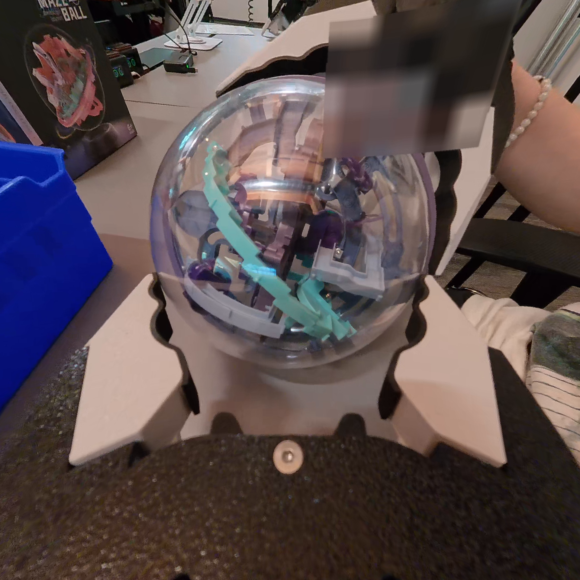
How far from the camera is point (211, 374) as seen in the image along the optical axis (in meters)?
0.181

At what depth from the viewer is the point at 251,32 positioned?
1162mm

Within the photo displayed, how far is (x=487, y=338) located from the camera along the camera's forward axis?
25.9 cm

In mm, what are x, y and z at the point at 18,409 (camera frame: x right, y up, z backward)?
(-178, -78, -159)

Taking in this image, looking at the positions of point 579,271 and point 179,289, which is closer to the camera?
point 179,289

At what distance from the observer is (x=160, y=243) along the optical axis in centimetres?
11.1

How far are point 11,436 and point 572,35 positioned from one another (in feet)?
14.109

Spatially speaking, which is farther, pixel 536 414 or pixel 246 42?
pixel 246 42

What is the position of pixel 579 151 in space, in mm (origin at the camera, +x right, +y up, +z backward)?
(268, 128, -225)

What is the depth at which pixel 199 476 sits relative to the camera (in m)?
0.047

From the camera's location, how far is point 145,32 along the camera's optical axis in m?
2.759

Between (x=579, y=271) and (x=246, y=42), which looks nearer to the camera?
(x=579, y=271)

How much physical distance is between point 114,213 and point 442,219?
13.14 inches

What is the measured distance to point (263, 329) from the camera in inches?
4.07

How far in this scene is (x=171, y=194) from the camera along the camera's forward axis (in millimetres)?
108

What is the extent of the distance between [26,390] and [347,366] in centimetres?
22.7
